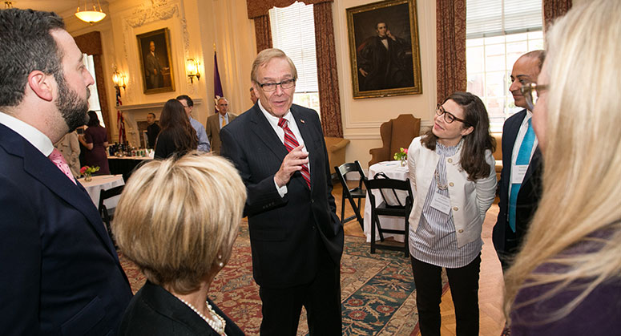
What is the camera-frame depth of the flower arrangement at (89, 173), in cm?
532.6
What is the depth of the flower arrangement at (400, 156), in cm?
492.2
